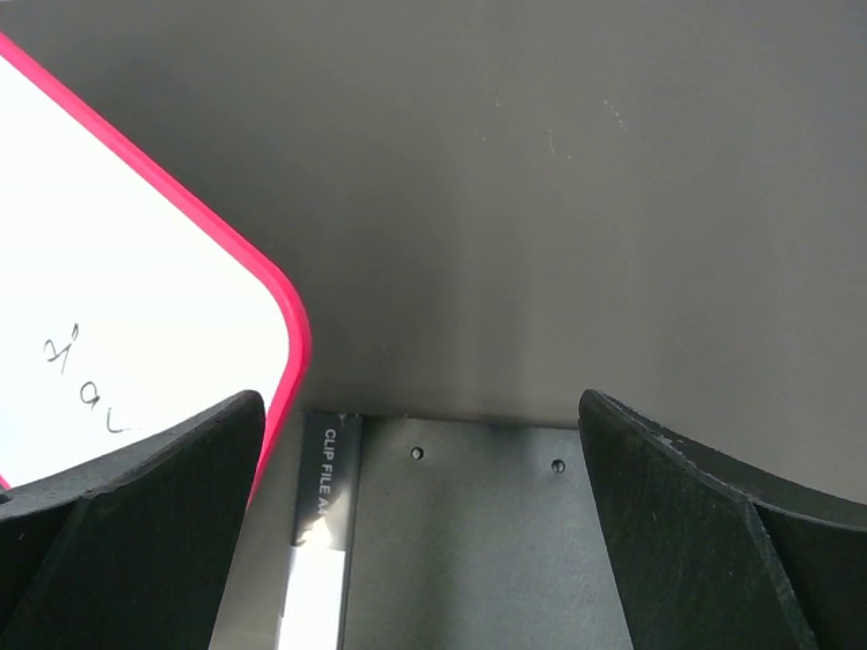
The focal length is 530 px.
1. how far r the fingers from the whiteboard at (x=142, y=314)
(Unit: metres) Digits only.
0.124
